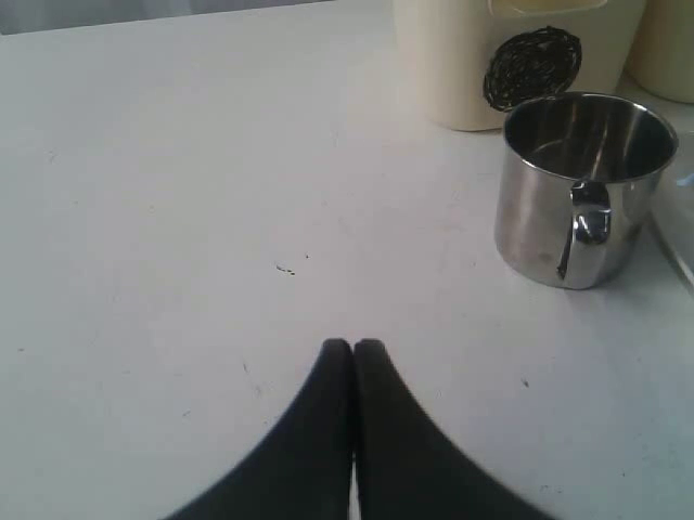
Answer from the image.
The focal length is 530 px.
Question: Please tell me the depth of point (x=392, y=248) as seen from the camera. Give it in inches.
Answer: 13.4

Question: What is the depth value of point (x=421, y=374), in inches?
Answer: 10.7

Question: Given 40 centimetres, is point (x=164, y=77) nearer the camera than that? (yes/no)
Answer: no

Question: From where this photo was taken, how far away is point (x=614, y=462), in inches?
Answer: 9.2

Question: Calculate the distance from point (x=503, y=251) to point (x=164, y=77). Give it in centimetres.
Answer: 40.6

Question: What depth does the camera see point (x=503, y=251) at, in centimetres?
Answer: 32.5

